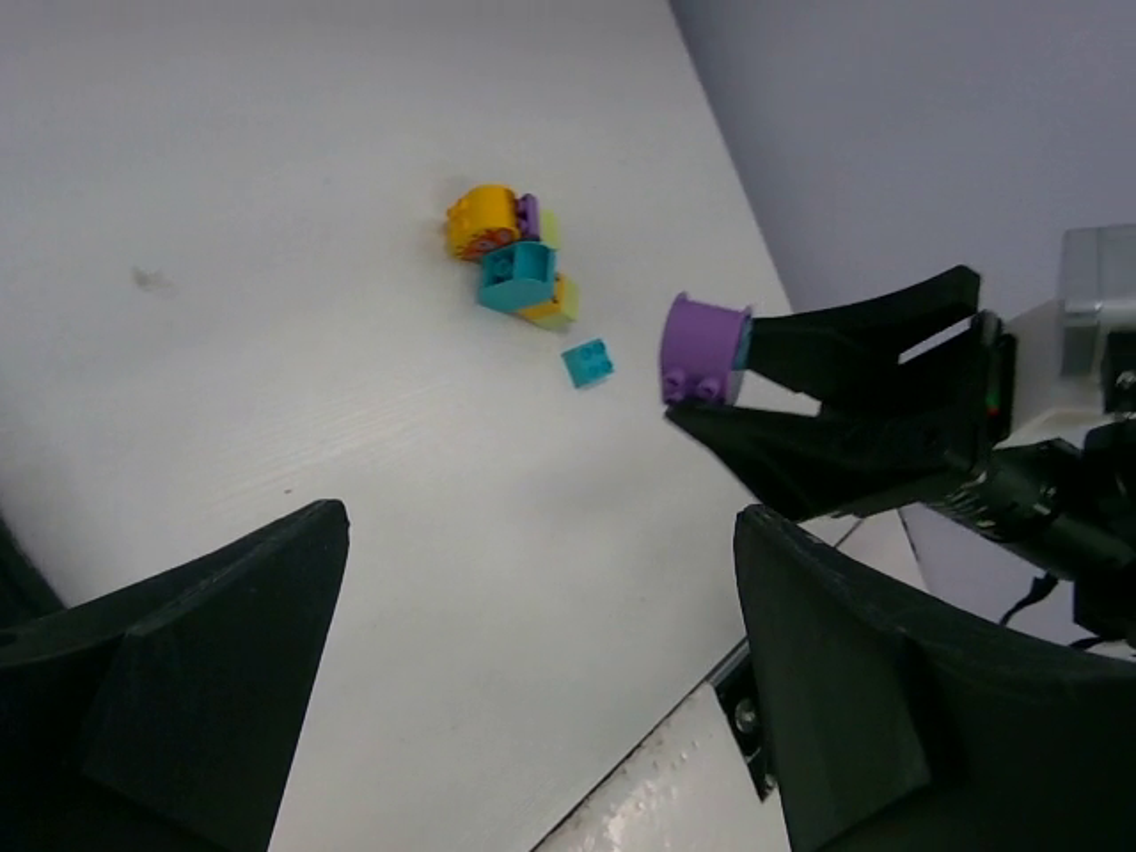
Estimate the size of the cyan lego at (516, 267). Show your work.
Physical span ~ 5.2 cm
Edge pixels: (516, 244), (516, 311)
Span in the image = 311 - 244 = 67 px
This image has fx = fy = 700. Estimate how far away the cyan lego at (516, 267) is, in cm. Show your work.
Depth = focal length * physical span / span in the image = 700 * 5.2 / 67 = 54.3 cm
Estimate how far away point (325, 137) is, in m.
0.481
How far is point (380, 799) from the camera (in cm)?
42.2
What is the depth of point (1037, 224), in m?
0.643
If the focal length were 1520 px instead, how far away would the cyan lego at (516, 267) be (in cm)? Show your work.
Depth = focal length * physical span / span in the image = 1520 * 5.2 / 67 = 118.0 cm
